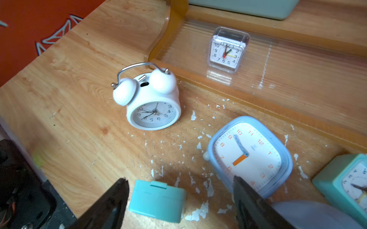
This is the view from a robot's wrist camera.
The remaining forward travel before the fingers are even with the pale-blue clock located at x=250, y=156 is 73 millimeters.
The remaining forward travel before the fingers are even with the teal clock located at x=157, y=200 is 24 millimeters.
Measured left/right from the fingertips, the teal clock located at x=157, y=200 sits 26 millimeters to the left.
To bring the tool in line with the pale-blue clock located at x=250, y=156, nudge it right.
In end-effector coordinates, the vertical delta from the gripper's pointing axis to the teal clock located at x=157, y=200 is 58 millimeters down.
